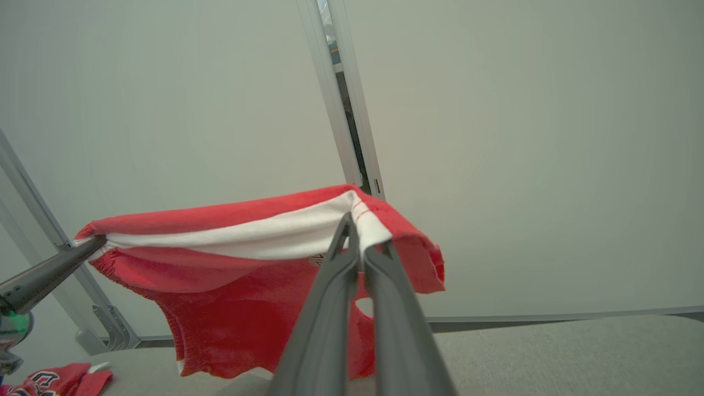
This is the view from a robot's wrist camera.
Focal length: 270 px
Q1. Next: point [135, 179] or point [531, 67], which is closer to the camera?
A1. point [531, 67]

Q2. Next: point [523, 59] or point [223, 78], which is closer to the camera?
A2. point [523, 59]

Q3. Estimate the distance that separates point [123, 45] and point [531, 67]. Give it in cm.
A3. 91.3 cm

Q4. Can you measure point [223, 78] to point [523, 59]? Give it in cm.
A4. 63.2 cm

